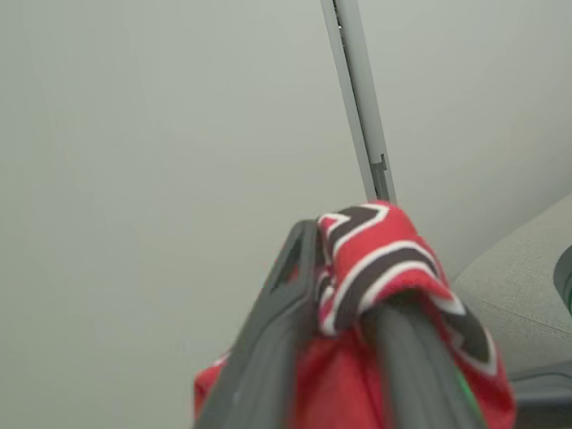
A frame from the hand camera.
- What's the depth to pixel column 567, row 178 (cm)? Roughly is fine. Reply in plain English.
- Roughly 113 centimeters from the viewpoint.
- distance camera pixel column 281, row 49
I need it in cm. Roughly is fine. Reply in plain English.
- Around 66 centimeters.
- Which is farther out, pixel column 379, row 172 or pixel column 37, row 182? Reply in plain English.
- Probably pixel column 379, row 172.
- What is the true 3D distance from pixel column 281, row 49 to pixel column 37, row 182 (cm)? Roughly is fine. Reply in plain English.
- It comes to 40 centimeters.
